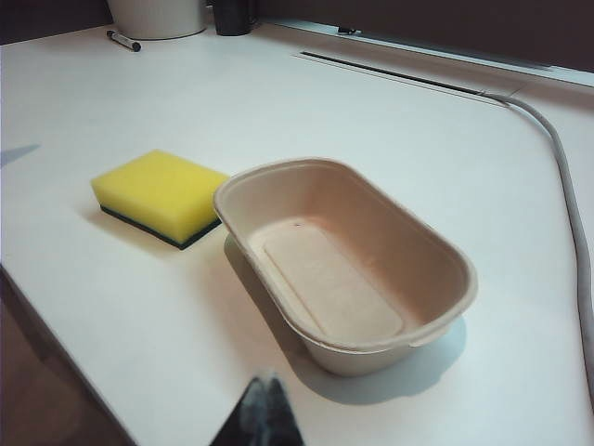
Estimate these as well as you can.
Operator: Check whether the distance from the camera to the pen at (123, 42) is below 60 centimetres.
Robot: Nope
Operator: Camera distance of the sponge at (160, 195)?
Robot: About 34.0 centimetres
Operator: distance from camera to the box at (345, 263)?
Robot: About 31.3 centimetres
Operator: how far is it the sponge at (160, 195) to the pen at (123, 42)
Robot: About 63.4 centimetres
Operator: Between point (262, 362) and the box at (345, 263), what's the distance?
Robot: About 10.0 centimetres
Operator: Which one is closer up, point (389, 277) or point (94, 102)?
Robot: Point (389, 277)
